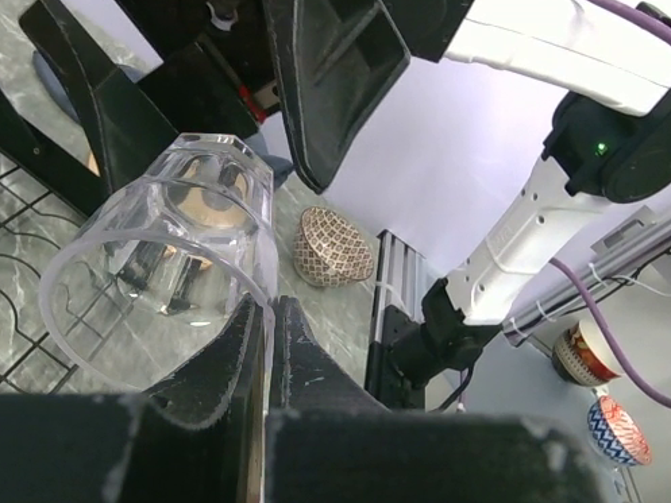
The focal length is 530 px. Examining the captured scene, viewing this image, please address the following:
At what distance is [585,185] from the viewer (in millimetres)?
449

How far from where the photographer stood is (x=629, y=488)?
35.75 inches

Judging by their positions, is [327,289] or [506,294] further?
[327,289]

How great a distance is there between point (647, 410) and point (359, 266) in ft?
2.363

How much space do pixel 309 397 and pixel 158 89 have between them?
20.0 cm

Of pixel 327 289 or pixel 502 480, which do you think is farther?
pixel 327 289

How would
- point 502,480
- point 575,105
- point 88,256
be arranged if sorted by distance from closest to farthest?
1. point 502,480
2. point 88,256
3. point 575,105

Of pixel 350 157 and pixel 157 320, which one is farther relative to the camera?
pixel 350 157

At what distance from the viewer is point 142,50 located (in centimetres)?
78.9

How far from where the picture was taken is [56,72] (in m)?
0.216

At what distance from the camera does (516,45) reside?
33.2cm

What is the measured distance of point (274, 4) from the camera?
16.2cm

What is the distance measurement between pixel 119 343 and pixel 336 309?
21.79 inches

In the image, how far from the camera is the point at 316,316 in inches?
25.79

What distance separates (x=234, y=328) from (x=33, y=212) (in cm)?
44.7

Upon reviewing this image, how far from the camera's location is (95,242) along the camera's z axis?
4.66 inches

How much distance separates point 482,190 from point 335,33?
0.721 metres

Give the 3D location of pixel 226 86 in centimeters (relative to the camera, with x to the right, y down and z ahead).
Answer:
(-4.9, -7.4, 23.2)

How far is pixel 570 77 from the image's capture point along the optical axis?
36.4 cm

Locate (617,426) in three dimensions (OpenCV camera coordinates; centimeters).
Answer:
(45.4, 28.4, 88.5)

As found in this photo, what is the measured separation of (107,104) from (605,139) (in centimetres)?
37.2

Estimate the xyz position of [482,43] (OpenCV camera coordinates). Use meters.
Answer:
(0.088, -0.126, 0.323)

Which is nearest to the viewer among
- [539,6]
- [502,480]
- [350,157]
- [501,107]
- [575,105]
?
[502,480]
